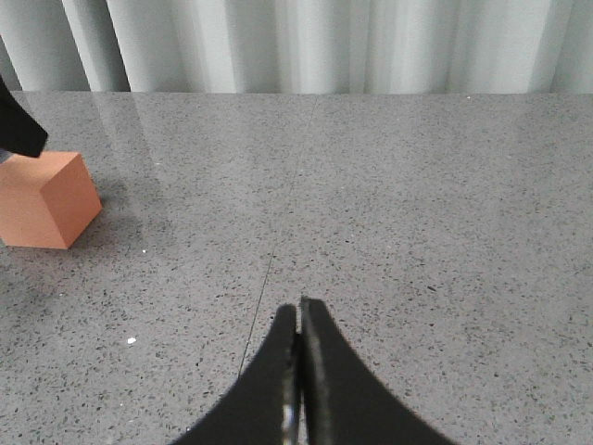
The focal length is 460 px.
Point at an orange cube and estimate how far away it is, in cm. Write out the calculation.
Position in the image: (50, 201)
Opposite edges: (50, 151), (50, 247)
Size in pixels = 247 − 151 = 96 px
True size ≈ 8.3 cm
Distance = focal length × true size / size in pixels = 460 × 8.3 / 96 = 39.8 cm
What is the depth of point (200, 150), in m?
0.52
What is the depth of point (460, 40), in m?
0.61
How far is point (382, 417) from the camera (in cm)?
6.7
